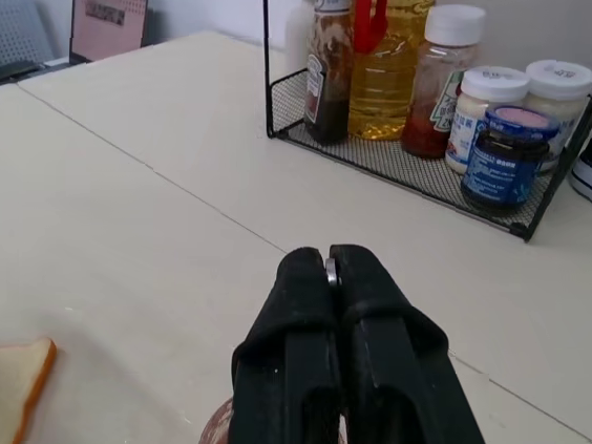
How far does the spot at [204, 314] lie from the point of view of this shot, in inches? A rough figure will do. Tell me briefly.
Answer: The distance from the camera to the spot at [204, 314] is 11 in.
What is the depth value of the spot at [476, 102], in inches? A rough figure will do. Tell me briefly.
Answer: The spot at [476, 102] appears at a camera distance of 15 in.
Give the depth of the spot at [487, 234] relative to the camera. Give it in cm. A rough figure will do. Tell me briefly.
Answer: The spot at [487, 234] has a depth from the camera of 37 cm.
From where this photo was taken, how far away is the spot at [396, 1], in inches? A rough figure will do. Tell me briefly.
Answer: From where the picture was taken, the spot at [396, 1] is about 16 in away.
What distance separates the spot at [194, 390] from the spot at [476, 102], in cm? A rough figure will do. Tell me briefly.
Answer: The 3D distance between the spot at [194, 390] and the spot at [476, 102] comes to 34 cm.
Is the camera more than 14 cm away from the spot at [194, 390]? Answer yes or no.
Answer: Yes.
